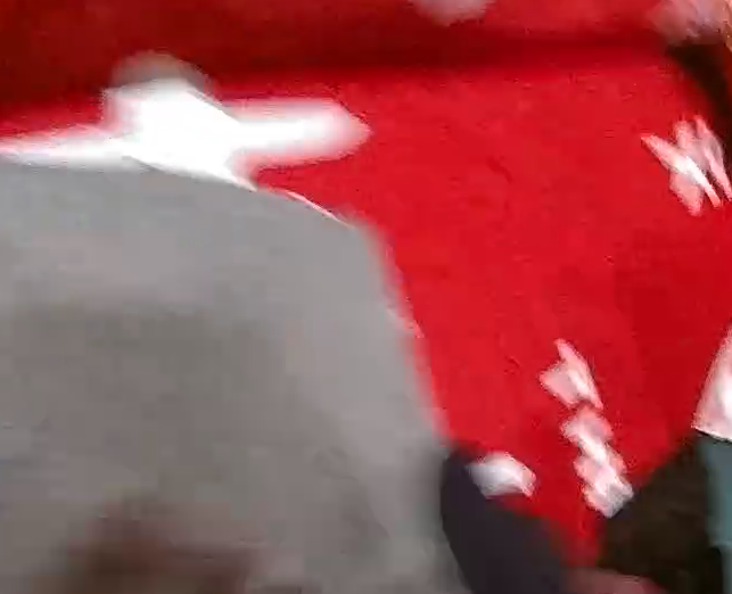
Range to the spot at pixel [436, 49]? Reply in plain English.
I'd say 42.8 cm.
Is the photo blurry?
Yes, it's quite blurry.
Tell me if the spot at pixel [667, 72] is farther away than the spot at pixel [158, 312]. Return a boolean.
true
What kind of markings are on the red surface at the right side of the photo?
Whitish, blurred, irregular marks
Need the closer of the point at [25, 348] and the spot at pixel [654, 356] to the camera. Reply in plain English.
The point at [25, 348] is the nearer one.
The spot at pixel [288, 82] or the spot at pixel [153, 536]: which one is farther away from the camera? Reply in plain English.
The spot at pixel [288, 82], I'd say.
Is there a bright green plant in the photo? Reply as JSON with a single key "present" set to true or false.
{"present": false}
